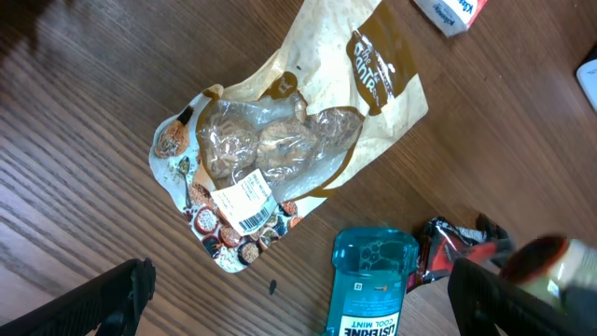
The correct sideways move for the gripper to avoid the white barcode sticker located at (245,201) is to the right.
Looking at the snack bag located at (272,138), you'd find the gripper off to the right in this shot.
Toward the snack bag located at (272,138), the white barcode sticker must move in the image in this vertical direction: up.
